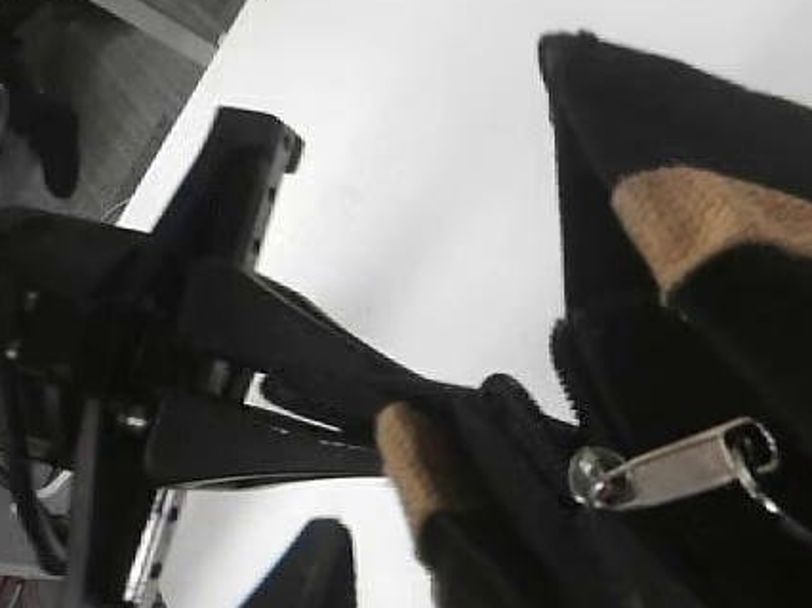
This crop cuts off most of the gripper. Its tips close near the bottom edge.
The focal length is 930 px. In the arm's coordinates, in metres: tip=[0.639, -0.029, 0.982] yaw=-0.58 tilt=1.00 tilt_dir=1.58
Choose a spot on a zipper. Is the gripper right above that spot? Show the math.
Zipper: at (668, 471)
Where the gripper would land: (541, 604)
Gap right in the picture ≈ 0.021 m
Gap up in the picture ≈ 0.016 m
Picture right, in the arm's axes = (cos(yaw), sin(yaw)) = (cos(-0.58), sin(-0.58)) = (0.836, -0.548)
Picture up, in the arm's axes = (-sin(yaw), cos(yaw)) = (0.548, 0.836)
Move = gap right × picture right + gap up × picture up = 0.021 × (0.836, -0.548) + 0.016 × (0.548, 0.836) = (0.026, 0.002) m
New position = tip + move = (0.639, -0.029) + (0.026, 0.002) = (0.665, -0.027) m
Length of the move = √(0.026² + 0.002²) = 0.026 m
Lined up (within 0.02 m)? 0.026 ≥ 0.02, so no
